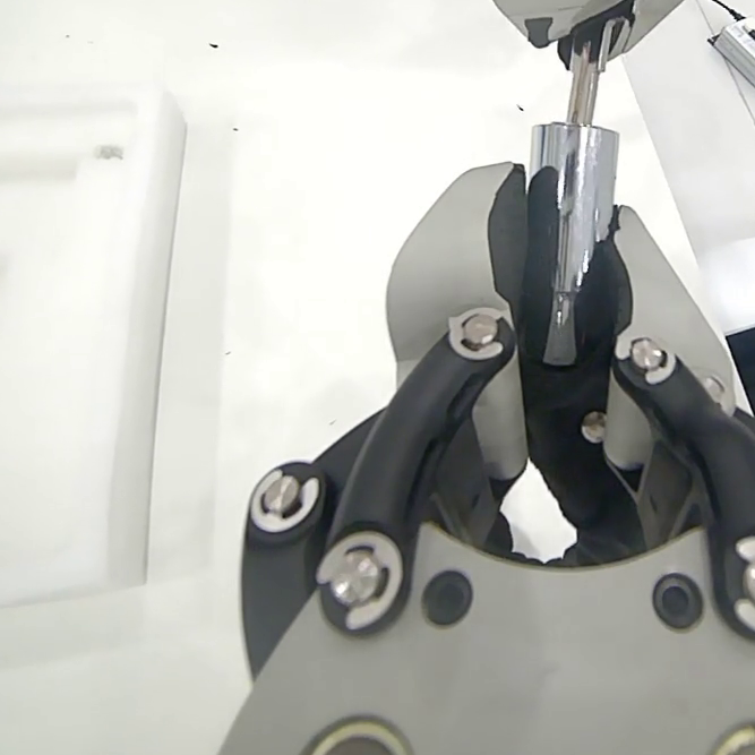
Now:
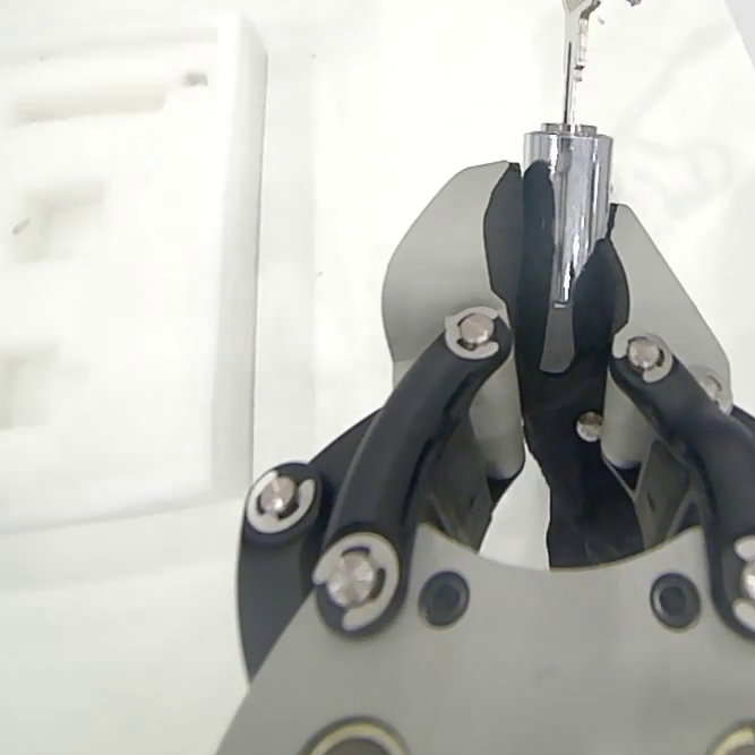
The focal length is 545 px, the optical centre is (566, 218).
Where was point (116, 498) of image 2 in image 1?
[7, 589]
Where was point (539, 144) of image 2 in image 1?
moved
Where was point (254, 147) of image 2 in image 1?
[166, 222]
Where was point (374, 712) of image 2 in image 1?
on the gripper
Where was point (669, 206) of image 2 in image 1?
hidden
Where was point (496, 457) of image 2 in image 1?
on the gripper
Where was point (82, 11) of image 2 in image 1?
out of view
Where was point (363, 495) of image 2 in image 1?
on the gripper
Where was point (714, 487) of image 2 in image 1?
on the gripper
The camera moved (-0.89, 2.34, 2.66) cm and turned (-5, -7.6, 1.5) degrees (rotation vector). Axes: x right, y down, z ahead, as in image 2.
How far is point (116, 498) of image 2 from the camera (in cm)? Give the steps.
Same point in image 1: (7, 589)
Lens distortion: too large to triangulate
Depth by eye ≈ 23.0 cm
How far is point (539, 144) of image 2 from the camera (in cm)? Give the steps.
Same point in image 1: it moved, so can't triangulate
Depth by eye ≈ 11.8 cm
